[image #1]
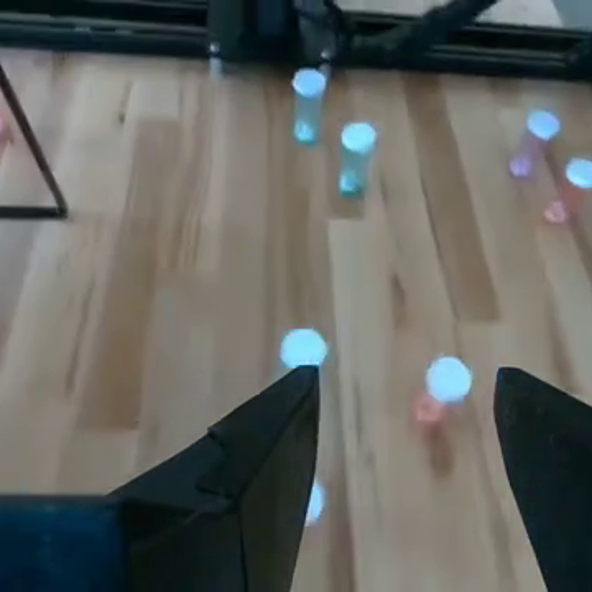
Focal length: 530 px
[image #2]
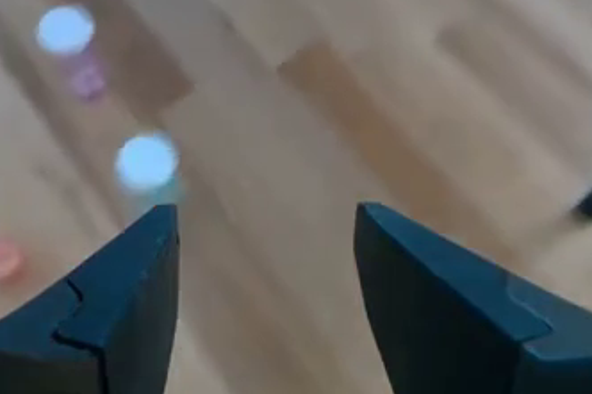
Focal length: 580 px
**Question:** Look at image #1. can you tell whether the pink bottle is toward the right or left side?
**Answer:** right

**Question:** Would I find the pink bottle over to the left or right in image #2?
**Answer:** left

